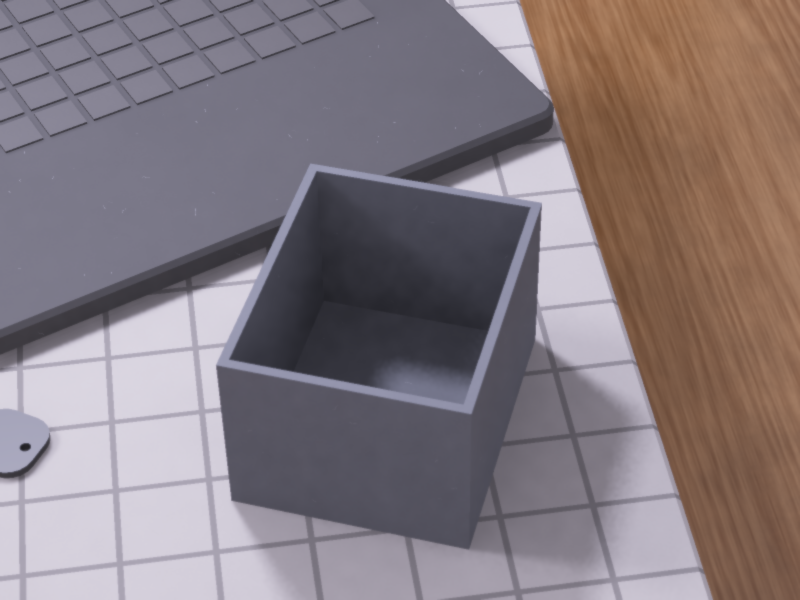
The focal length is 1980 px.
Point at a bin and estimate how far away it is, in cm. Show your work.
Position in the image: (386, 325)
Opposite edges: (340, 522), (410, 181)
Size in the image = √((410 − 340)² + (522 − 181)²) = 348 px
True size ≈ 11.9 cm
Depth = focal length × true size ÷ size in the image = 1980 × 11.9 ÷ 348 = 67.7 cm
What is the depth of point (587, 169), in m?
1.773
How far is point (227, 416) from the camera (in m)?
0.635
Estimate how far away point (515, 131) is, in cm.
78.7
